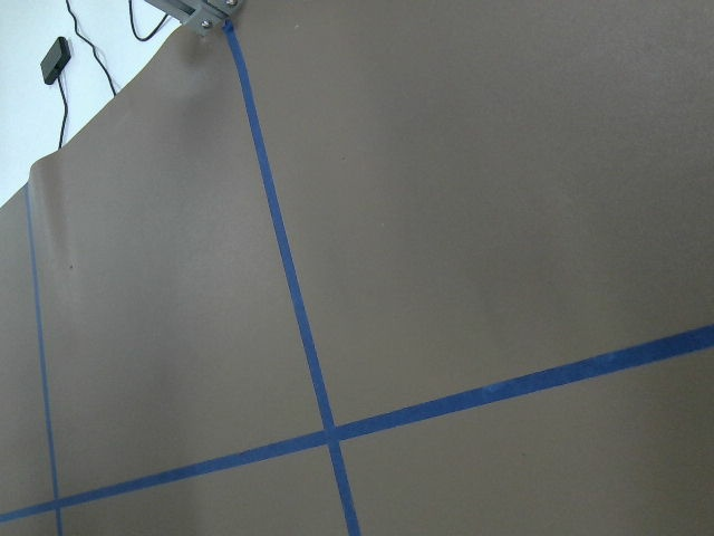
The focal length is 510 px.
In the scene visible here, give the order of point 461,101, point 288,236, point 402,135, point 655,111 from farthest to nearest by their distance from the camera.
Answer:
point 288,236 → point 402,135 → point 461,101 → point 655,111

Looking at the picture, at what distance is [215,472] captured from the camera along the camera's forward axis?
1.403 ft

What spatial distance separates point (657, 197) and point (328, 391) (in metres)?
0.240

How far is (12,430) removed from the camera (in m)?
0.636

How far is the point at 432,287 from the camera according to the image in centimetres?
33.0

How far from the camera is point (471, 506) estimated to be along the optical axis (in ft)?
0.998

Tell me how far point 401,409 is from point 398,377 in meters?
0.020

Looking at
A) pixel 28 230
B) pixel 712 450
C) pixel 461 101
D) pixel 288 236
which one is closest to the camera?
pixel 712 450

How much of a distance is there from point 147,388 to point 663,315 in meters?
0.431

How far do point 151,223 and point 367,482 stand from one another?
1.062 ft

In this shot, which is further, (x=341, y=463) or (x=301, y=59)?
(x=301, y=59)

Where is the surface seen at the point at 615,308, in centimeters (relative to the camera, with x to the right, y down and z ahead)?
(13.5, 2.2, 27.0)

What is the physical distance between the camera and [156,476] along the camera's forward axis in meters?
0.472

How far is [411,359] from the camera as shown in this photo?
0.334 meters

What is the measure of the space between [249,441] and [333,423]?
0.086 meters

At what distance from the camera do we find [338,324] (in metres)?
0.369

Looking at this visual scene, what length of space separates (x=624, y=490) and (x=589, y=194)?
15.5cm

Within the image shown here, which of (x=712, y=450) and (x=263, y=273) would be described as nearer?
(x=712, y=450)

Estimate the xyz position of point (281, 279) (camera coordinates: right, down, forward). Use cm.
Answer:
(-5.9, 1.1, 40.4)

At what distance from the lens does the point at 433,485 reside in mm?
319

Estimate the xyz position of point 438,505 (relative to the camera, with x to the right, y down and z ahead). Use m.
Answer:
(0.050, 0.147, 0.316)

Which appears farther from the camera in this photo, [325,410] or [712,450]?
[325,410]

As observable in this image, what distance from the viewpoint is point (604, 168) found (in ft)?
0.912
